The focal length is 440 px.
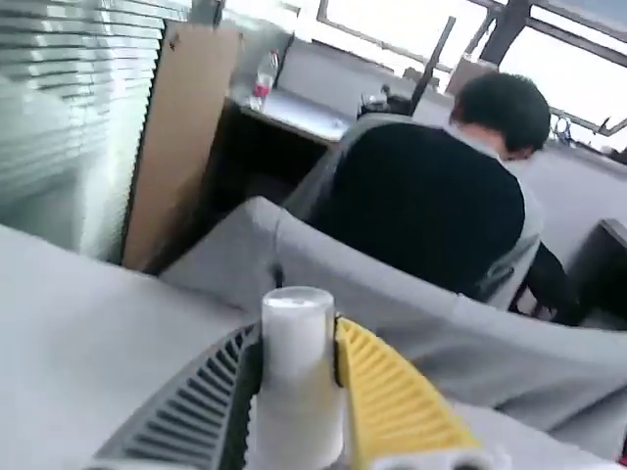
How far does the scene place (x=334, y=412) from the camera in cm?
12.6

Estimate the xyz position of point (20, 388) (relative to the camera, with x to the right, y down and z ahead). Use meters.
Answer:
(-0.258, 0.133, 0.387)

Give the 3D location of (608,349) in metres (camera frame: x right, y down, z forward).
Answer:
(0.293, 0.112, 0.441)

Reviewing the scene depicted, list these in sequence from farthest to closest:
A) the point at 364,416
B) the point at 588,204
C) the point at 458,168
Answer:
the point at 588,204, the point at 458,168, the point at 364,416

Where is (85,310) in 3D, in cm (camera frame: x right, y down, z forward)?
(-24.7, 8.0, 47.9)

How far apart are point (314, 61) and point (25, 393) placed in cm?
202.8

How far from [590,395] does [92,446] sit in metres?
0.473

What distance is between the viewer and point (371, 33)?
6.812 feet

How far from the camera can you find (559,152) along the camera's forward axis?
184.6 centimetres

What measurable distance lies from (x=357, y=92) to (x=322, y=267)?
189.6 centimetres

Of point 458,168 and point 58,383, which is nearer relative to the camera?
point 58,383

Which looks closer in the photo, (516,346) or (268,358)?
(268,358)

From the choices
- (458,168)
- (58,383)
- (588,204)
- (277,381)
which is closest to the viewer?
(277,381)

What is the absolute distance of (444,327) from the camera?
0.449 m

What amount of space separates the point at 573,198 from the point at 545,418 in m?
1.704

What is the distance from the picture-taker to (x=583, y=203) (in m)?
1.911

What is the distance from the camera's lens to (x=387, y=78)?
2137 mm

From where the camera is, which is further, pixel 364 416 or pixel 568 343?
pixel 568 343

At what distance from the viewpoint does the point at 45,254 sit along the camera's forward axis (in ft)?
1.751

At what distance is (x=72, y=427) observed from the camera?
0.373 meters

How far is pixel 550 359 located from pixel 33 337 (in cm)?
51.1

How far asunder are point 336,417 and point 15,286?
0.484 metres

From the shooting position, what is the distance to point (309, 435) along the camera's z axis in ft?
0.410
